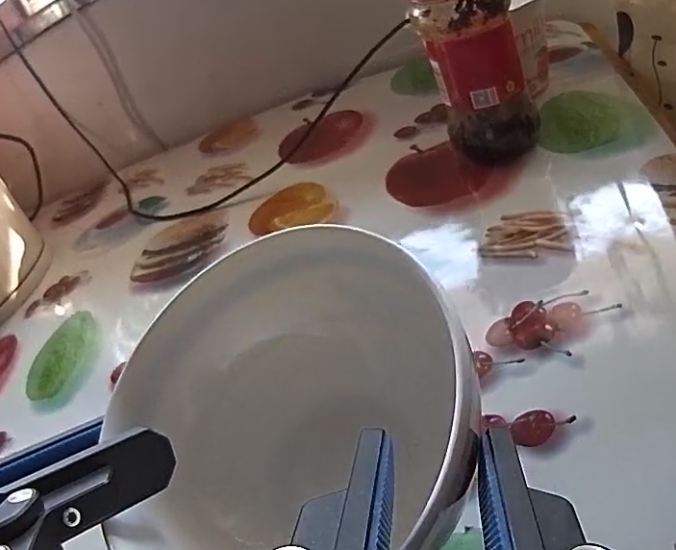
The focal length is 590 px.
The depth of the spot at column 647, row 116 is 14.4 inches.
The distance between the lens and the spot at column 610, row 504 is 7.8 inches.
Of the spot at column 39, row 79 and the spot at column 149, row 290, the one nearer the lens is the spot at column 149, row 290.
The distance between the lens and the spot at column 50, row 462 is 5.9 inches.
